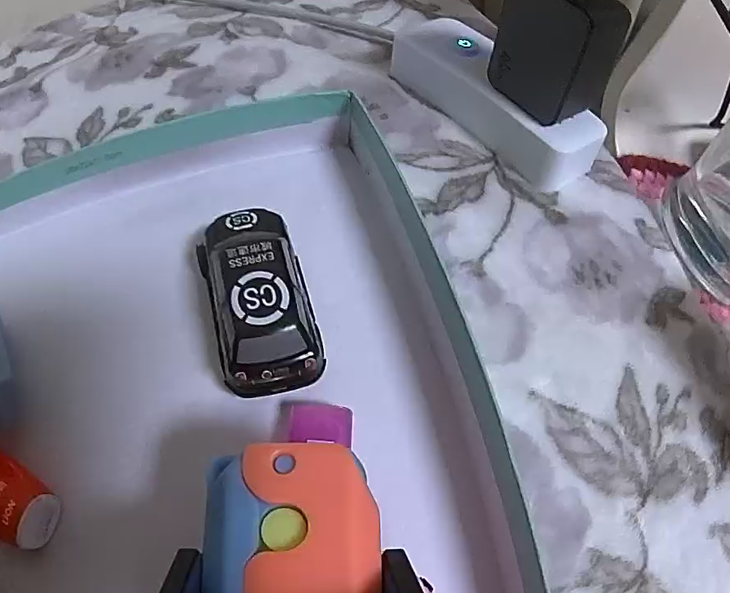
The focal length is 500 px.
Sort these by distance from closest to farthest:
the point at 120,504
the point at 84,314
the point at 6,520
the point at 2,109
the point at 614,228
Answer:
the point at 6,520 → the point at 120,504 → the point at 84,314 → the point at 614,228 → the point at 2,109

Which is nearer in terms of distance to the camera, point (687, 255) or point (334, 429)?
point (334, 429)

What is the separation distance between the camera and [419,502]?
0.149 meters

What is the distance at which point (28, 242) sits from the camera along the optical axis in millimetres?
192

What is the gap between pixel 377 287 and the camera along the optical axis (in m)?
0.189

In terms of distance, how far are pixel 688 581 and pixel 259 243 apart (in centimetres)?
20.1

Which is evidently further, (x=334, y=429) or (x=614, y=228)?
(x=614, y=228)

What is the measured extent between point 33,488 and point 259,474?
0.279ft

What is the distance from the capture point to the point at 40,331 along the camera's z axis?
6.68 inches

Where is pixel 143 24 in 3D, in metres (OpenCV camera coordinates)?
(-0.144, -0.209, 0.302)

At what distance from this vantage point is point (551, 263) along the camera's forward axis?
207mm

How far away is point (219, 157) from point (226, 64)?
0.310ft

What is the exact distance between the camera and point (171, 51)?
278 millimetres

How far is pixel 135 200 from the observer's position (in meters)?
0.206

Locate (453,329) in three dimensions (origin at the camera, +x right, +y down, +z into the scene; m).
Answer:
(0.028, 0.010, 0.159)

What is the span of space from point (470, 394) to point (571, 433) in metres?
0.048

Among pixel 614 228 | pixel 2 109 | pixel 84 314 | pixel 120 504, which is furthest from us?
pixel 2 109

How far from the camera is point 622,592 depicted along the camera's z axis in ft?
0.455

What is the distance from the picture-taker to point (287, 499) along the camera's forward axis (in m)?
0.100

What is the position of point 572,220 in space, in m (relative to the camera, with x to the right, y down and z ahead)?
(0.097, -0.040, 0.223)

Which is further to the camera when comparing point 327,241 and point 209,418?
point 327,241

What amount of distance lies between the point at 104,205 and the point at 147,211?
2.3cm

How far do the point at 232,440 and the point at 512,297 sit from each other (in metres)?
0.120
